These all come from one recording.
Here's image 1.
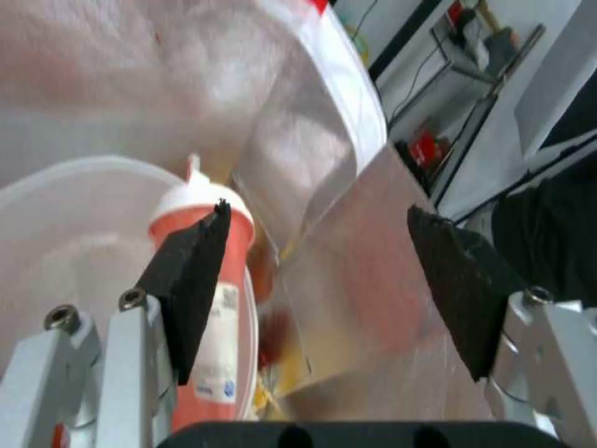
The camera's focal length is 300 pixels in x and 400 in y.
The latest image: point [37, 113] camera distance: 0.23 m
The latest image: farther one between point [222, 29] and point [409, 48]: Point [409, 48]
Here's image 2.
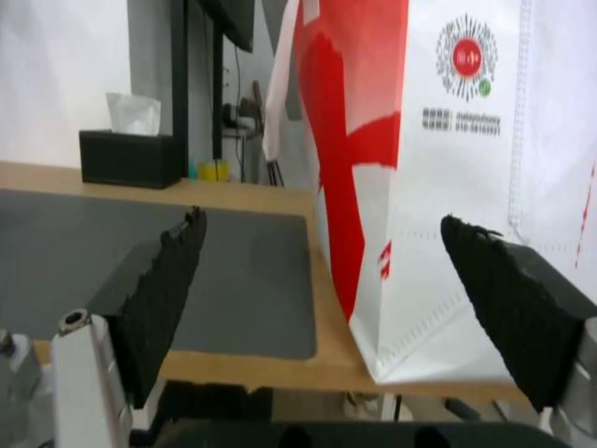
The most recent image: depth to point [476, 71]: 0.21 m
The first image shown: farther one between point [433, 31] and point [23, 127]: Point [433, 31]
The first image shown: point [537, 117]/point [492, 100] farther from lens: Point [492, 100]
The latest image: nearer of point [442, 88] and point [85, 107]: Point [442, 88]
